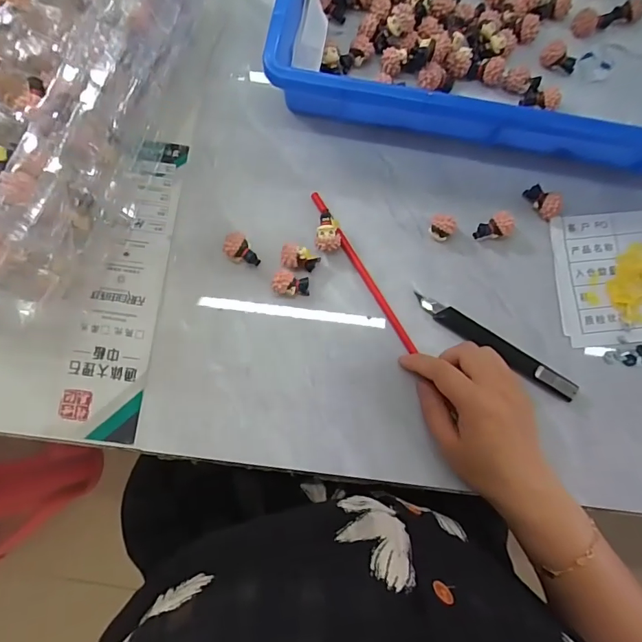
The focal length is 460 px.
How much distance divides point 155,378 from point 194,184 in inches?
6.38

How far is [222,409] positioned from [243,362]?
1.55 inches

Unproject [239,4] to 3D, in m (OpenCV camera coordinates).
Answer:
(-0.073, -0.284, 0.409)

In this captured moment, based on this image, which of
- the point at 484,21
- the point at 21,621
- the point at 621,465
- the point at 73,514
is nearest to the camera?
the point at 621,465

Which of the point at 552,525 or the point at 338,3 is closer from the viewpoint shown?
the point at 552,525

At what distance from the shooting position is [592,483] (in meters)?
0.35

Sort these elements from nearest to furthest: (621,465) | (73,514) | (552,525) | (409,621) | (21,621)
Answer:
(409,621), (552,525), (621,465), (21,621), (73,514)

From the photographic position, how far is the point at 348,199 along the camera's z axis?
1.258 ft

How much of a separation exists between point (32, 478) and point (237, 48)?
104.3cm

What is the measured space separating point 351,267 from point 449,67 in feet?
0.63

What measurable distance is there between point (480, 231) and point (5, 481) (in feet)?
3.72

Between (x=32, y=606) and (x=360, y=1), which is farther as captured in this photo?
(x=32, y=606)

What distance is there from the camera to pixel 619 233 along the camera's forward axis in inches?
15.04

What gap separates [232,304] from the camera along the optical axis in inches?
14.25

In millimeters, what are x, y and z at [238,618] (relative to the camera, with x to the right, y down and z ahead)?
(-36, 131, 200)

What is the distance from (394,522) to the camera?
0.920 ft

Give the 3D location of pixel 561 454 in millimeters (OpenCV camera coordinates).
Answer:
(187, 103, 354)

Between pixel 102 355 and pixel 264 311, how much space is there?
0.435 ft

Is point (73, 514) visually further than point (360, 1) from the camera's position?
Yes

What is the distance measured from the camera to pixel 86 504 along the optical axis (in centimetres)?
105.1

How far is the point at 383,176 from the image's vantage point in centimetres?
38.8

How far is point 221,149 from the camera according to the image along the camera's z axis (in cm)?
38.0

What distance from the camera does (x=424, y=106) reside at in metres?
0.34
